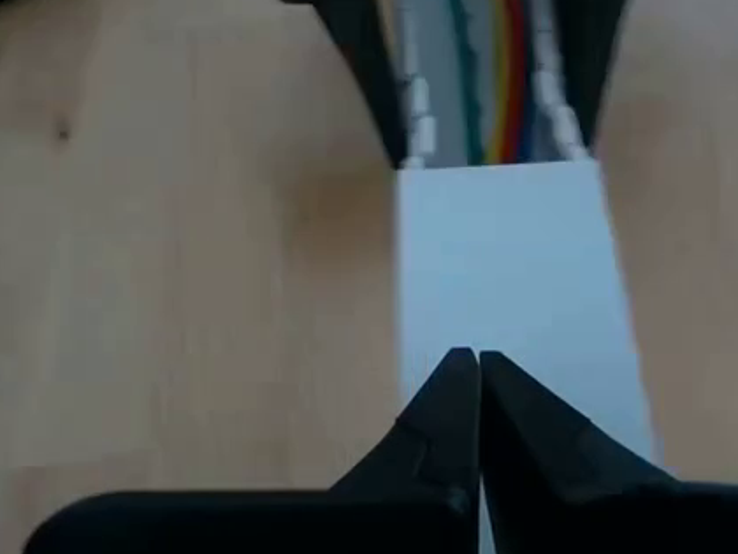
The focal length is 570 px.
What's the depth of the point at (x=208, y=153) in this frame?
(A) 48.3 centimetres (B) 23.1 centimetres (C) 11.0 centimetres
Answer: B
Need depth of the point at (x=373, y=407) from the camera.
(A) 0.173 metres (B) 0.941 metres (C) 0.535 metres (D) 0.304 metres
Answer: A
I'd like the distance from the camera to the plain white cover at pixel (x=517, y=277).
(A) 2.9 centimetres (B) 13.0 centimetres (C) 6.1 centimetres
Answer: B
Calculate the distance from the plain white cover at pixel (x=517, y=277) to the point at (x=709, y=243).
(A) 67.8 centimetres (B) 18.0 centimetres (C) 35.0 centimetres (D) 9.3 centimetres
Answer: D
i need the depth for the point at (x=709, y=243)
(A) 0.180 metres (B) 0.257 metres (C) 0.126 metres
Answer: A
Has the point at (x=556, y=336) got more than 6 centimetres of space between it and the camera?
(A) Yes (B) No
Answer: A
